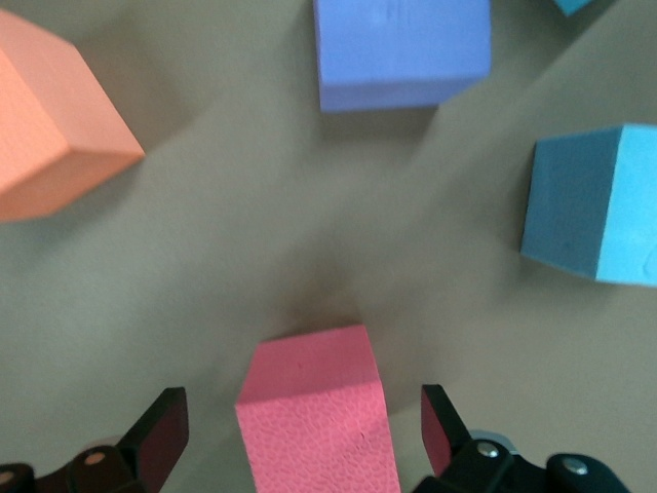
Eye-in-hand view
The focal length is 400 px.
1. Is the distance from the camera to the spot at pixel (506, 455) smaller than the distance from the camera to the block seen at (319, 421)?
yes
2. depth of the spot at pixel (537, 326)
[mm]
About 217 mm.
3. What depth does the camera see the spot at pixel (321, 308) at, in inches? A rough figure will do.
I'd say 8 in.
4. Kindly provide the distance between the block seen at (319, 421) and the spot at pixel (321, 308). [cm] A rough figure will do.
About 7 cm apart.
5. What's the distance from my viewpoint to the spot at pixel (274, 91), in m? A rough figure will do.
It's about 0.19 m away.
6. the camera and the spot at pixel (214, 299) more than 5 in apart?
yes
